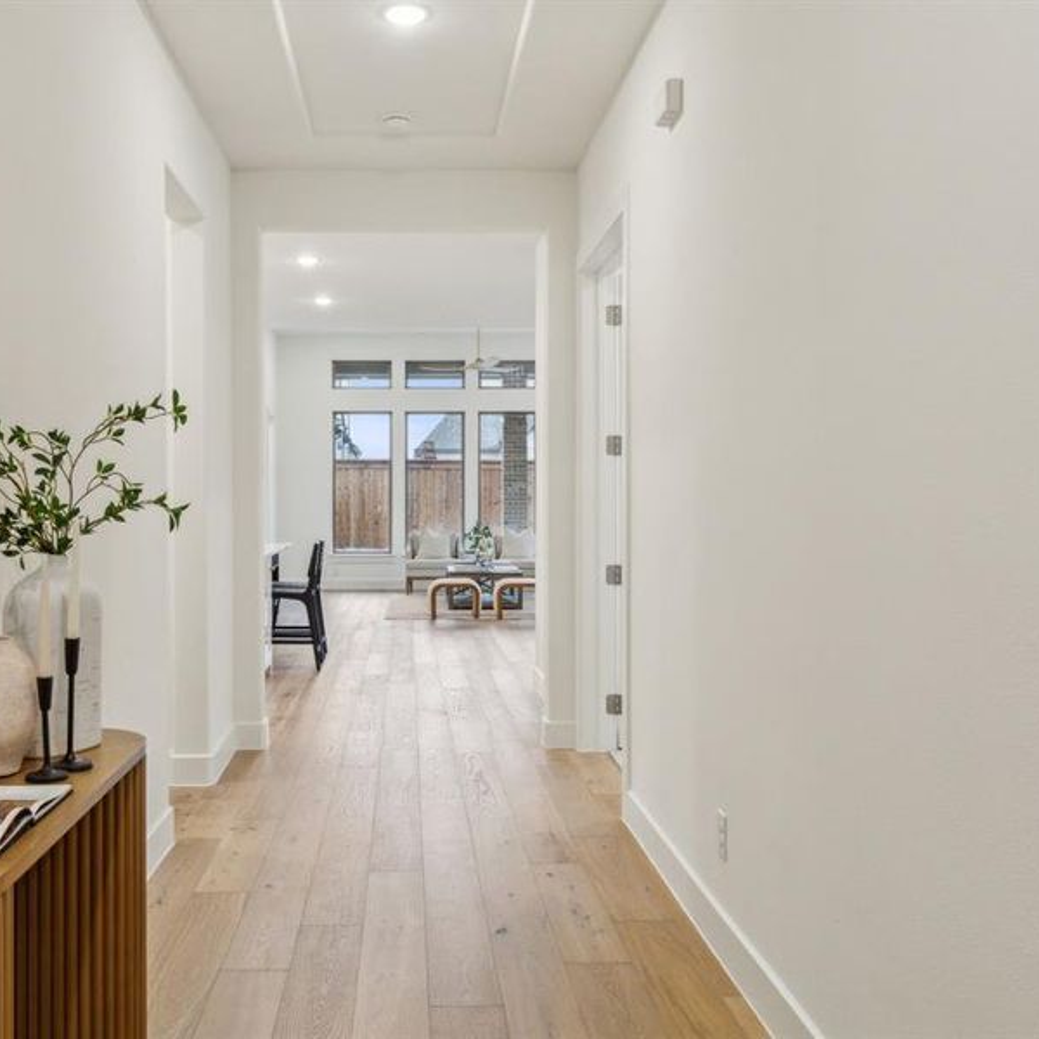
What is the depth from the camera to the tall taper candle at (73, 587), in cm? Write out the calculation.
Edge pixels: (75, 545), (72, 640)
Real size parallel to the image plane ≈ 17.4 cm
Size in the image = √((75 − 72)² + (640 − 545)²) = 95 px
Focal length ≈ 990 px
Depth = focal length × real size / size in the image = 990 × 17.4 / 95 = 181.3 cm
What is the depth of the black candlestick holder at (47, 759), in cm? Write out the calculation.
Edge pixels: (46, 675), (46, 783)
Real size parallel to the image plane ≈ 18.9 cm
Size in the image = 783 − 675 = 108 px
Depth = focal length × real size / size in the image = 990 × 18.9 / 108 = 173.2 cm
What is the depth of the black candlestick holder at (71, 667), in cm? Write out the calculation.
Edge pixels: (64, 638), (76, 773)
Real size parallel to the image plane ≈ 24.4 cm
Size in the image = √((76 − 64)² + (773 − 638)²) = 136 px
Depth = focal length × real size / size in the image = 990 × 24.4 / 136 = 177.6 cm
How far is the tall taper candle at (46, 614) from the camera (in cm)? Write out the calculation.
Edge pixels: (45, 562), (45, 678)
Real size parallel to the image plane ≈ 20.5 cm
Size in the image = 678 − 562 = 116 px
Depth = focal length × real size / size in the image = 990 × 20.5 / 116 = 175.0 cm
